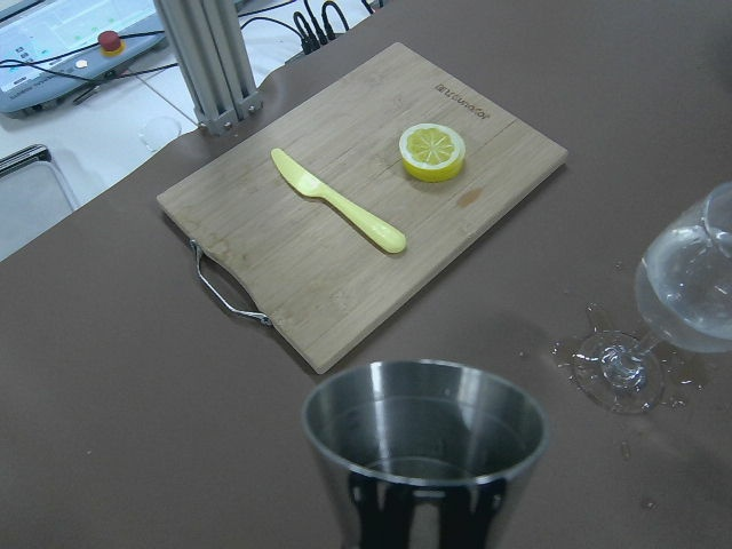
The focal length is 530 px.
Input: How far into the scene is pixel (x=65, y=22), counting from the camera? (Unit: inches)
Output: ~31.0 in
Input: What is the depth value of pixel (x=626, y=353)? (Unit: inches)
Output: ~17.2 in
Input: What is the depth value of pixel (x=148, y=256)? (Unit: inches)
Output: ~19.4 in
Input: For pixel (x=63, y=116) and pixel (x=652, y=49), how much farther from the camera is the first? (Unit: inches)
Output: ~4.5 in
